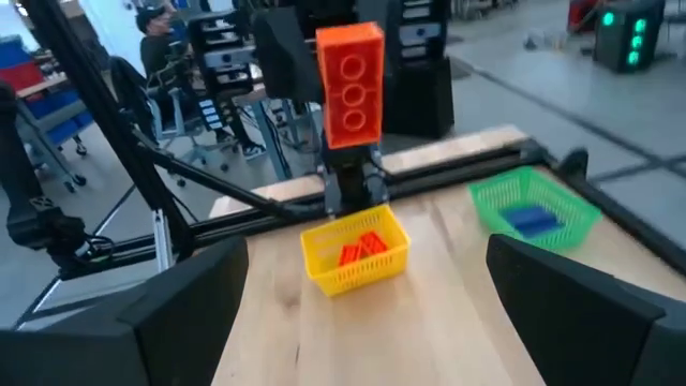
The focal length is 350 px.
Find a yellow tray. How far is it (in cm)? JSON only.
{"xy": [325, 239], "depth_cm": 57.6}
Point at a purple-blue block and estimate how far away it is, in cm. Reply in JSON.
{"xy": [532, 220], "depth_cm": 51.3}
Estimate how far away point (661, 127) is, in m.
2.19
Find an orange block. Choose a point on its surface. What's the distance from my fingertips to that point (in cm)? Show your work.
Where the fingertips would meet: pixel (375, 250), depth ≈ 10.9 cm
Orange block: pixel (348, 43), depth ≈ 18.0 cm
Ahead = object depth − fingertip depth = 18.0 − 10.9 = 7.1 cm
Right of the fingertips ≈ -0.7 cm
Down from the fingertips ≈ -9.5 cm
Distance = √(ahead² + right² + down²) = √(7.1² + (-0.7)² + (-9.5)²) = 11.9 cm
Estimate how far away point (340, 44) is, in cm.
18.0
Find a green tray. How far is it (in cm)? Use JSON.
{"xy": [520, 188], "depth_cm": 58.5}
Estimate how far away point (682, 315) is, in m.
0.06
